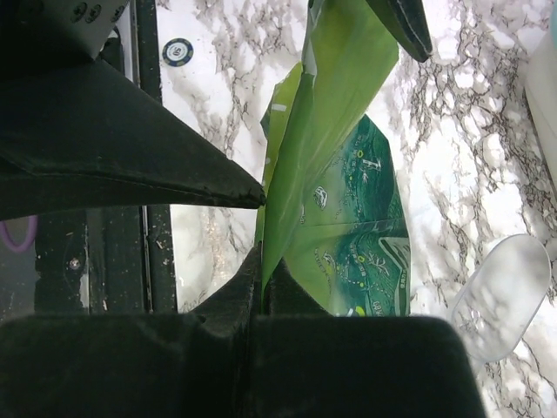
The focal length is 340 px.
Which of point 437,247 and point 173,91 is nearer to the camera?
point 437,247

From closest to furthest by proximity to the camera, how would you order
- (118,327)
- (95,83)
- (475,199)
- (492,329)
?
(118,327), (95,83), (492,329), (475,199)

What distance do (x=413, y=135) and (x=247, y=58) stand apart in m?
0.22

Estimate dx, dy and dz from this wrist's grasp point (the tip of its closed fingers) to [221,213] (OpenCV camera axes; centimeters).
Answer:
(-6.0, -1.6, 23.3)

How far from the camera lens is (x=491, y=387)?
32.3cm

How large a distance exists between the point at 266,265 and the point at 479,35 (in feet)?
1.45

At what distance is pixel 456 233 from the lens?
1.170 ft

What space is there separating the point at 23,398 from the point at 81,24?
102mm

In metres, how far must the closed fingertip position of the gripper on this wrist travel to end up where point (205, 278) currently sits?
0.24

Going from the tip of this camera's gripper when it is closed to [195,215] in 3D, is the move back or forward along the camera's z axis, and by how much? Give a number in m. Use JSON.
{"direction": "forward", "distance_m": 0.235}

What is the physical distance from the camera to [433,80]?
0.40m

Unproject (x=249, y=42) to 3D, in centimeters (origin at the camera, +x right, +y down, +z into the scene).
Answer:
(-4.0, -21.3, 42.9)

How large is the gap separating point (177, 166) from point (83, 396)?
85 millimetres

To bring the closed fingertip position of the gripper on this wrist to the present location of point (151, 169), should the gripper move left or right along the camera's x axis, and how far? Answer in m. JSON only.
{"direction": "left", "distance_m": 0.031}

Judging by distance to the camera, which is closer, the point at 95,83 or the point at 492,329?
the point at 95,83

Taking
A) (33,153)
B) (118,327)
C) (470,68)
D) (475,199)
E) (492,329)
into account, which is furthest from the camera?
(470,68)

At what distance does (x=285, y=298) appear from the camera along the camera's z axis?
0.296 ft

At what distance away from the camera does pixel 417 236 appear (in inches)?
14.15

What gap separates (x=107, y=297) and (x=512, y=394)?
0.42 m

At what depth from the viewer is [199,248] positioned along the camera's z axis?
0.38 m

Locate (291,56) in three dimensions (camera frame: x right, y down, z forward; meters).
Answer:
(0.014, -0.190, 0.419)

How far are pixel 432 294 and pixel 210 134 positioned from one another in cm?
30.2

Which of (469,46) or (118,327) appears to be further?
(469,46)

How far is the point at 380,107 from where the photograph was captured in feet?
1.29

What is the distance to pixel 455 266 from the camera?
1.146 feet

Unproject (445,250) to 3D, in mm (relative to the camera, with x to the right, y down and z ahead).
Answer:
(171, 41, 354)

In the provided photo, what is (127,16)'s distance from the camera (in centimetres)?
45.6
